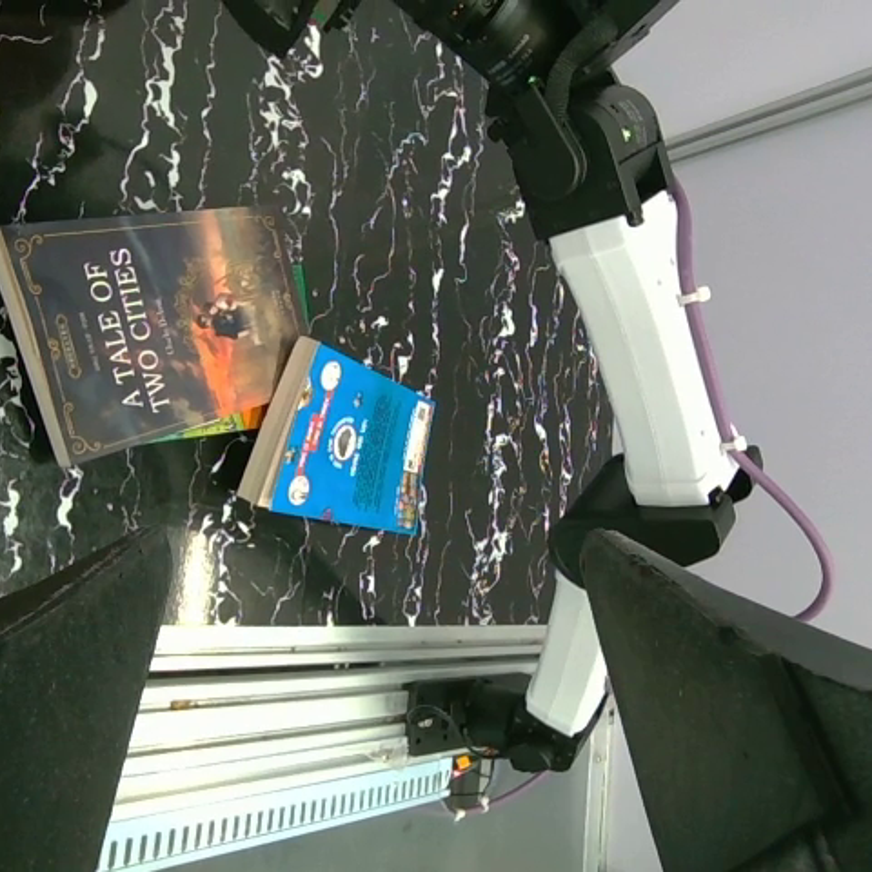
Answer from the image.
(1) In Hebrew reading order, which of the blue book at pixel (342, 440) or the dark book at pixel (160, 322) would be read last?
Solution: the dark book
(2) To keep the dark book at pixel (160, 322) in view, which half of the photo should you cover, the right or left?
Solution: right
